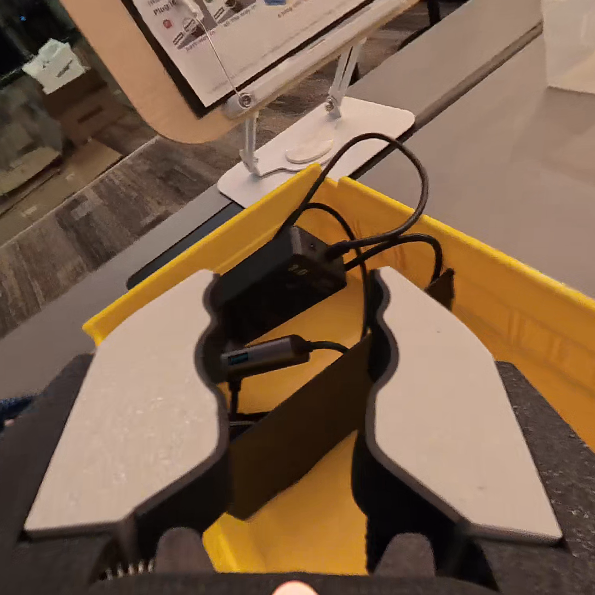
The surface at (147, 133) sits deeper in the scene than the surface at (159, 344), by 2730 millimeters.
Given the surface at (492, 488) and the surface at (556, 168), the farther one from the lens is the surface at (556, 168).
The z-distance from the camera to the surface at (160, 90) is 364 millimeters.
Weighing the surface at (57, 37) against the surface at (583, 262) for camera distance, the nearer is the surface at (583, 262).
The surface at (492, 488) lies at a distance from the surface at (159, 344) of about 68 millimeters.
